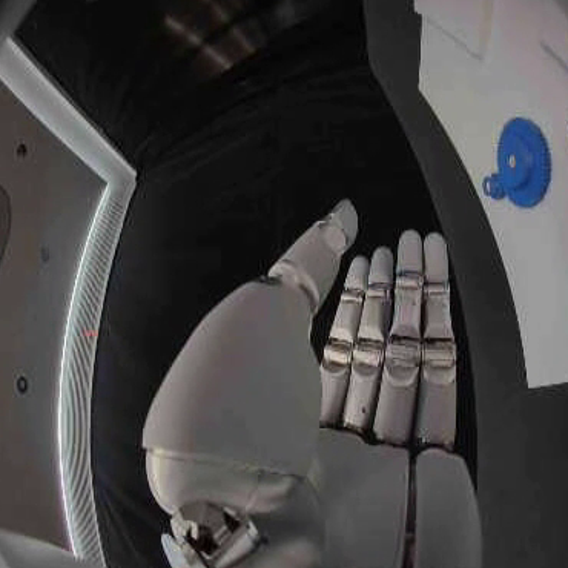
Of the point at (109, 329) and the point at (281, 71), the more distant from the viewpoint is the point at (109, 329).
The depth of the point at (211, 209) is 94.9 cm.
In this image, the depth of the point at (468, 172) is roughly 18.8 cm.
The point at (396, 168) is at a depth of 65.1 cm.
